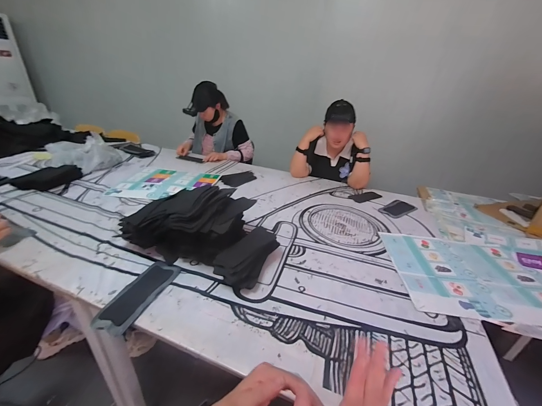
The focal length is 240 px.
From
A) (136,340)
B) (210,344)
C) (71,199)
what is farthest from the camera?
(136,340)

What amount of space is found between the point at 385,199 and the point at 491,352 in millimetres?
835

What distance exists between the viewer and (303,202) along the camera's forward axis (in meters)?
1.23

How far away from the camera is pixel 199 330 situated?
1.913 feet

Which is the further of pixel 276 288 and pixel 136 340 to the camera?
pixel 136 340

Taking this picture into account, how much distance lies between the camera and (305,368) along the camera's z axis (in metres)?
0.52

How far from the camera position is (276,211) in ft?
3.71

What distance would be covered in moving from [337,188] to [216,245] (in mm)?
948

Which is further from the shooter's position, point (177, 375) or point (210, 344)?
point (177, 375)

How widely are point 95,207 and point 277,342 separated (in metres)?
0.99

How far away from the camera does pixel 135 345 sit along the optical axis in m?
1.31

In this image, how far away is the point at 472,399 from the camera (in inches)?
19.73

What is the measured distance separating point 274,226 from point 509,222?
122.0 centimetres

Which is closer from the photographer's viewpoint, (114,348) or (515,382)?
(114,348)

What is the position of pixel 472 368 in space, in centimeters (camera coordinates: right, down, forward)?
(46.2, 38.0, 55.6)

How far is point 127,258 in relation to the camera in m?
0.80

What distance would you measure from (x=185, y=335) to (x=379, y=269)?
62.3cm

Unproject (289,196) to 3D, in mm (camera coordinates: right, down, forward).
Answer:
(100, -36, 1282)

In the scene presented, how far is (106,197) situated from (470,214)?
189.1 cm

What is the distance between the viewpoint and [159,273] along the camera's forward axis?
73.4 centimetres

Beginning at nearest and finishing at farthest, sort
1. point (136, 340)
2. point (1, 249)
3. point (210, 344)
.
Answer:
point (210, 344), point (1, 249), point (136, 340)

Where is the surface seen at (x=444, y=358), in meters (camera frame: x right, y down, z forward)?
(0.410, 0.367, 0.571)

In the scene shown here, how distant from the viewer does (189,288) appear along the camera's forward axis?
2.264ft
